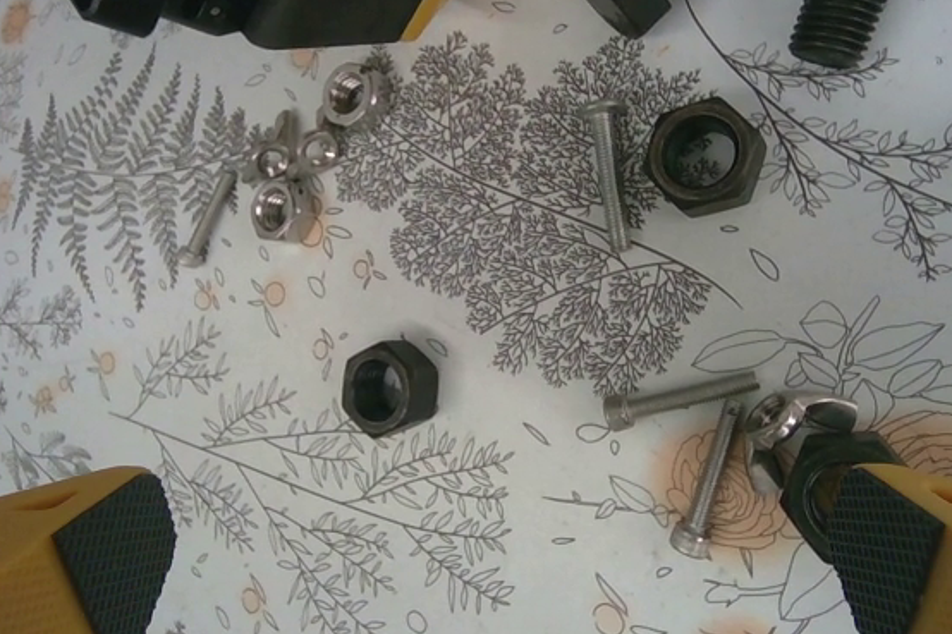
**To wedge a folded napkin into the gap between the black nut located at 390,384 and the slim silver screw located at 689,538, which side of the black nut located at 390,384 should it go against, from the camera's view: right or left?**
right

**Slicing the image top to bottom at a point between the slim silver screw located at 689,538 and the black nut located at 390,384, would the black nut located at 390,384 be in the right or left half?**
left

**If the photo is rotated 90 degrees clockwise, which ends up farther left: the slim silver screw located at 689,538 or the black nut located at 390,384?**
the slim silver screw

